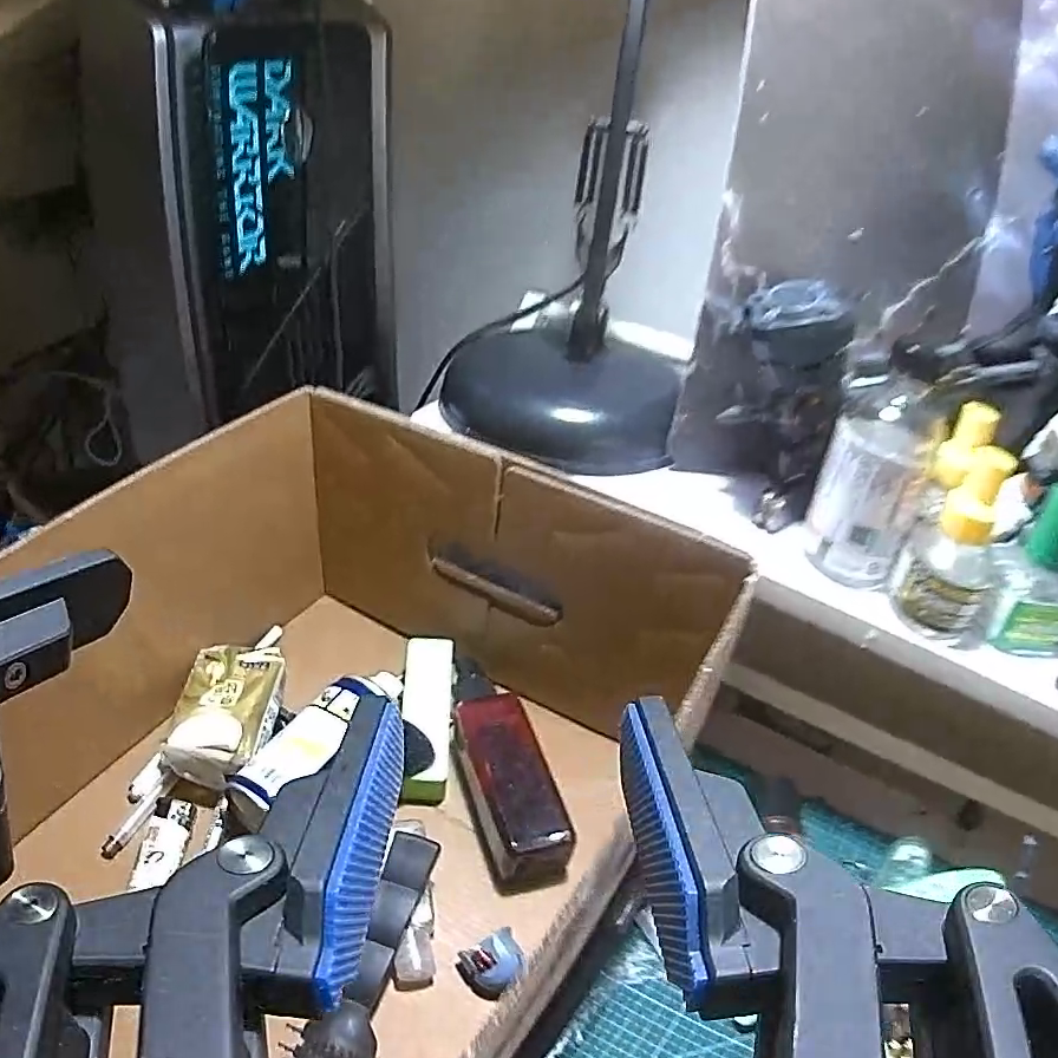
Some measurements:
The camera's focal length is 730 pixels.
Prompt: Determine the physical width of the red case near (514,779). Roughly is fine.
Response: about 4 cm

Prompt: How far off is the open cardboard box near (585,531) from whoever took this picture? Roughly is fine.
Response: about 35 cm

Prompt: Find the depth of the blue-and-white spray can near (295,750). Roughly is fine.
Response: about 33 cm

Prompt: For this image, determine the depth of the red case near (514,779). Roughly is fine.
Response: about 34 cm

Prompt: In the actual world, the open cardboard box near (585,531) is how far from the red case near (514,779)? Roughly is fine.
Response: about 12 cm

